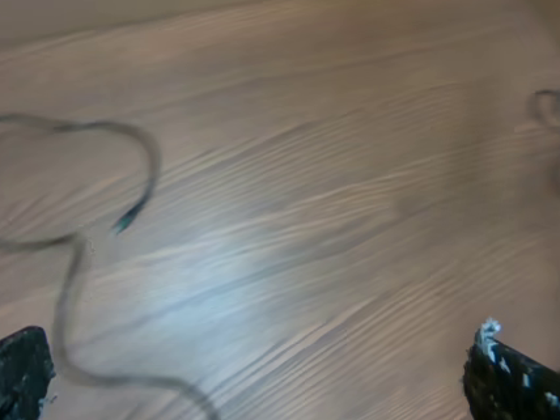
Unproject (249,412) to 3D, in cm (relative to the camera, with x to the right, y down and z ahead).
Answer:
(-3.7, 24.0, 50.3)

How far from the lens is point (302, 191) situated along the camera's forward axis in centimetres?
62.8

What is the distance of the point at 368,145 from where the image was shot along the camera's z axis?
0.685 metres

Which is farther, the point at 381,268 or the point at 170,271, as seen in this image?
the point at 381,268

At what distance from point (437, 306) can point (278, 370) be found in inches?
9.74

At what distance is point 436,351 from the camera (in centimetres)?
58.6

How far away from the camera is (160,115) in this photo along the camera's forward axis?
0.621 m

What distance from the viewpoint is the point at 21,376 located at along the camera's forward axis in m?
0.083

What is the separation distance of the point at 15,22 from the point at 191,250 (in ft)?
1.370

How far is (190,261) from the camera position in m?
0.553

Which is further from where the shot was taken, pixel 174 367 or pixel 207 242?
pixel 207 242

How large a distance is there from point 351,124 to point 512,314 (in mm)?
372

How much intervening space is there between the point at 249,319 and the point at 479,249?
373mm

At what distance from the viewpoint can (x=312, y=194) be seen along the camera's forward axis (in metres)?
0.631

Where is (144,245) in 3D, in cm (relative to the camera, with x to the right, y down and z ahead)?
(-17.6, 4.6, 54.6)

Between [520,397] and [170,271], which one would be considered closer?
[520,397]

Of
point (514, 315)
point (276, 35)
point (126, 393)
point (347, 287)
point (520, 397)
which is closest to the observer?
point (520, 397)

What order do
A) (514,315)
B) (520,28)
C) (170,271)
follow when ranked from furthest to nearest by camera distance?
(520,28), (514,315), (170,271)

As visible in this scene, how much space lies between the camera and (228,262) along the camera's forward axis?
0.564 meters

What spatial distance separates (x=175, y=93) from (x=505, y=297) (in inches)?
22.88

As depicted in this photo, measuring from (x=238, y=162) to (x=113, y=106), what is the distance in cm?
20.1

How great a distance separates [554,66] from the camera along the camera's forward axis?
0.865 m

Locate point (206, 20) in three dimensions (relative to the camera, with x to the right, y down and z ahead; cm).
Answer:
(-12.6, -32.1, 70.8)
